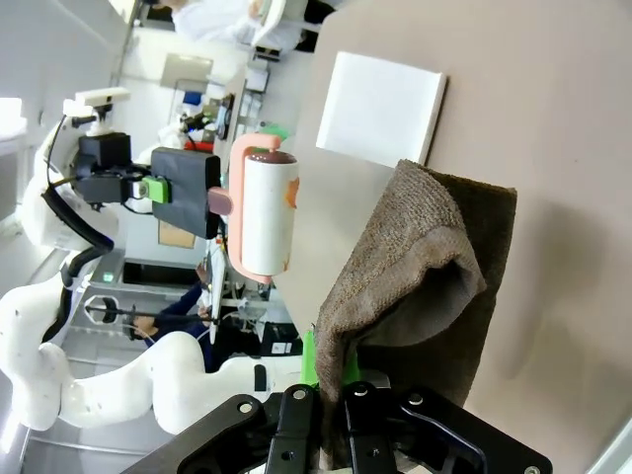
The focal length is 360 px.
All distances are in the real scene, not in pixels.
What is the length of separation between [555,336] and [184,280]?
229.14 inches

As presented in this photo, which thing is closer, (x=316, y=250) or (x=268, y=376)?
(x=316, y=250)

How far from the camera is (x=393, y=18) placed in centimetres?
41.7

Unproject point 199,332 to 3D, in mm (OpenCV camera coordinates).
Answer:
(-788, 597, 2320)

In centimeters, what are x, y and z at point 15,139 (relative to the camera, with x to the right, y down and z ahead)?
(-240.8, -83.7, 207.1)

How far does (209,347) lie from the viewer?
2.35m

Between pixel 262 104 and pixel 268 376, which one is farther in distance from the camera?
pixel 262 104

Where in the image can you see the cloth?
[415,277]

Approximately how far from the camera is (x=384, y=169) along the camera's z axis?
1.380 ft

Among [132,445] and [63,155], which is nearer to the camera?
[63,155]

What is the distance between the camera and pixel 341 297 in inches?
4.23

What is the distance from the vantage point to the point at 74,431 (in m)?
2.52

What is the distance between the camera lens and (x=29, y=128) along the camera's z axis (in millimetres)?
2281

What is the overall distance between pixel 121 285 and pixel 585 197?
18.100 feet

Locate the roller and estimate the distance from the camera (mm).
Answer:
(268, 211), 300 mm

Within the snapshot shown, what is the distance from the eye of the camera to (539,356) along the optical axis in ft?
0.67

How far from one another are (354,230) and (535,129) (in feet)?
0.94

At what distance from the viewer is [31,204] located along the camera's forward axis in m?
0.39

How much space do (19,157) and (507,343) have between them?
11.065 ft
